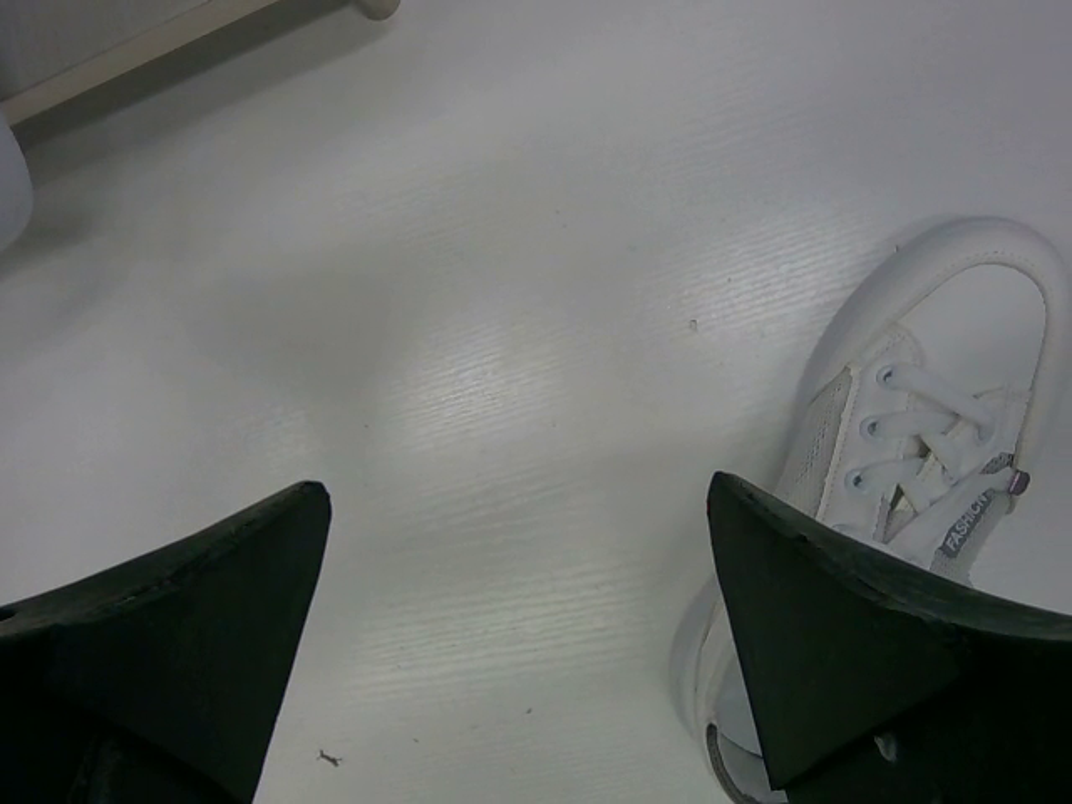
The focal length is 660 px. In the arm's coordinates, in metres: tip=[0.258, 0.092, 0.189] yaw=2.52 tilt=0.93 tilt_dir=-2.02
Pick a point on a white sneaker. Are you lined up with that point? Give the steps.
White sneaker: at (932, 384)
Going straight down, the gripper lands at: (611, 458)
Offset right in the picture ≈ 0.119 m
Offset up in the picture ≈ 0.028 m
Picture right, in the arm's axes = (cos(yaw), sin(yaw)) = (cos(2.52), sin(2.52)) = (-0.813, 0.582)
Picture up, in the arm's axes = (-sin(yaw), cos(yaw)) = (-0.582, -0.813)
Move = offset right * picture right + offset up * picture up = 0.119 * (-0.813, 0.582) + 0.028 * (-0.582, -0.813) = (-0.113, 0.046) m
Goal = tip + move = (0.258, 0.092) + (-0.113, 0.046) = (0.145, 0.138) m
Distance to move = sqrt((-0.113)^2 + 0.046^2) = 0.122 m
Lined up (within 0.02 m)? 0.122 >= 0.02, so no
